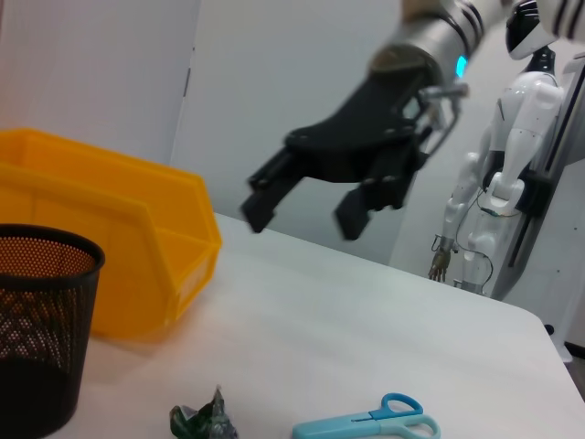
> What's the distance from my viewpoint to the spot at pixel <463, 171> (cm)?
Roughly 220.4 centimetres.
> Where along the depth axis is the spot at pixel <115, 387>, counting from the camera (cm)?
Depth: 39.0 centimetres.
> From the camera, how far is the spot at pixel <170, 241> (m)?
Approximately 0.541 metres.
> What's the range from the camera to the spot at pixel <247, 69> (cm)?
I'd estimate 87.8 centimetres.
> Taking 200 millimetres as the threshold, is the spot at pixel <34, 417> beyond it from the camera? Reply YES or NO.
YES
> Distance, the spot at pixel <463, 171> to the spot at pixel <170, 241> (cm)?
About 186.3 centimetres, straight-line.
